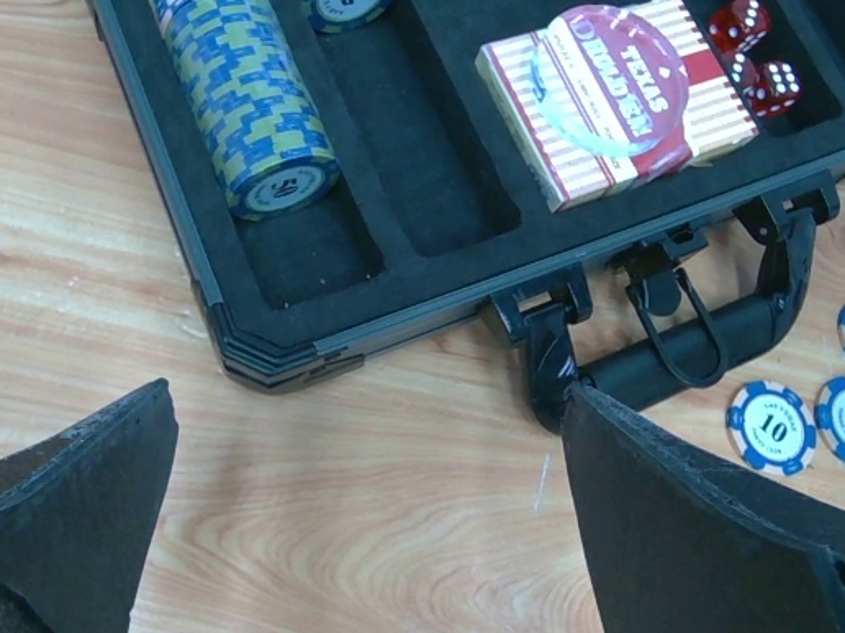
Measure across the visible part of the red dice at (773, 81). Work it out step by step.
Real span ≈ 2.2 cm
Endpoints: (773, 62), (773, 116)
Span in pixels = 116 − 62 = 54 px
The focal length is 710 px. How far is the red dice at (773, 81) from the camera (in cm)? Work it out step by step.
Distance = focal length × real span ÷ span in pixels = 710 × 2.2 ÷ 54 = 28.9 cm
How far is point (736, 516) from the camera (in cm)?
8.2
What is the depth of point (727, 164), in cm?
26.5
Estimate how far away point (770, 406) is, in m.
0.29
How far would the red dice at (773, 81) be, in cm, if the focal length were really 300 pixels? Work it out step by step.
Distance = focal length × real span ÷ span in pixels = 300 × 2.2 ÷ 54 = 12.2 cm
